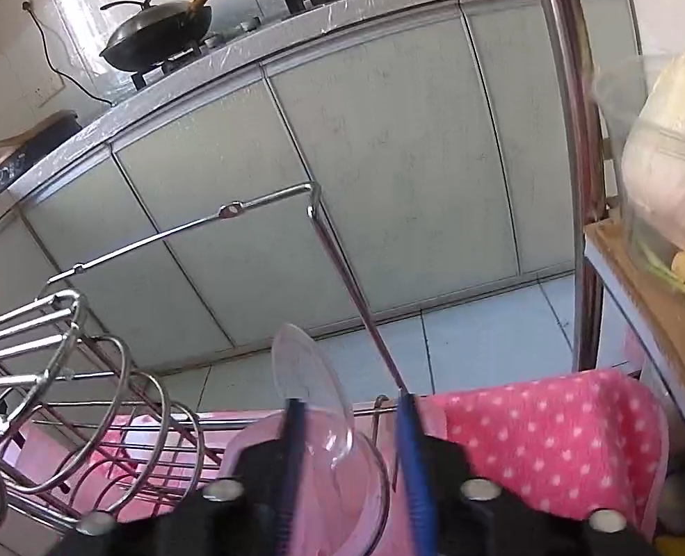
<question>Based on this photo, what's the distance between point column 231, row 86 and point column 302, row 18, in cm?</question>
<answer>around 19.5 centimeters</answer>
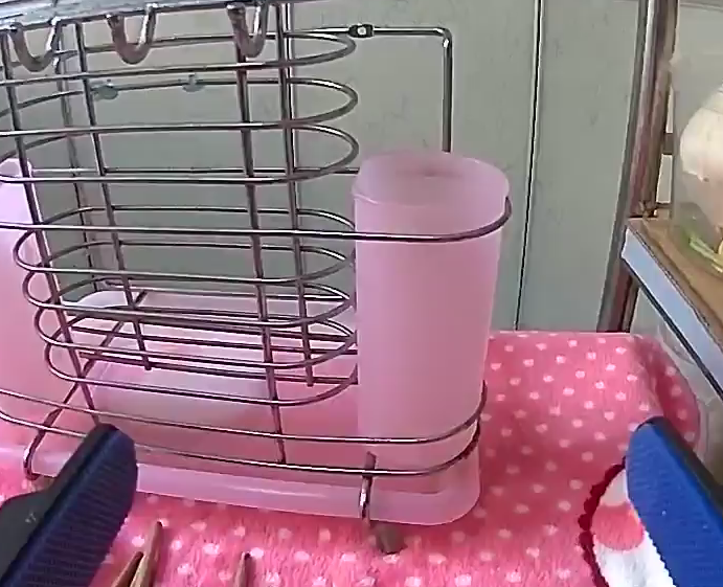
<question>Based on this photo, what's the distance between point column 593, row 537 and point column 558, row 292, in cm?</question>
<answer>around 91.7 centimeters</answer>
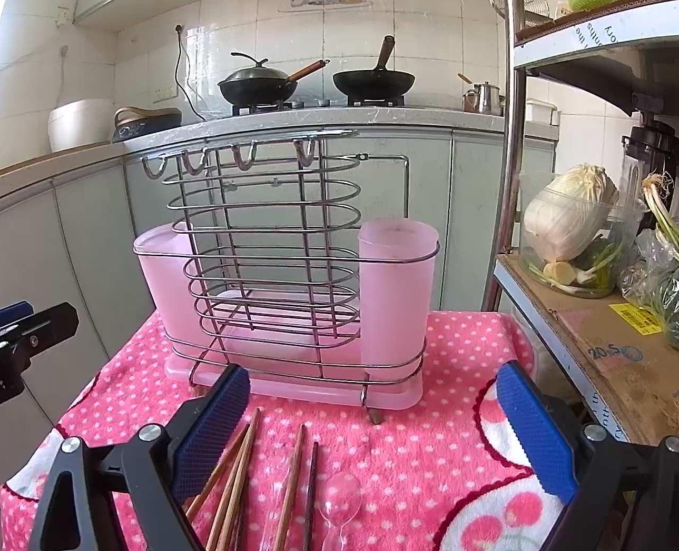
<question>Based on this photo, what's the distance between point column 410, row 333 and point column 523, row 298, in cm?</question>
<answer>around 29.2 centimeters</answer>
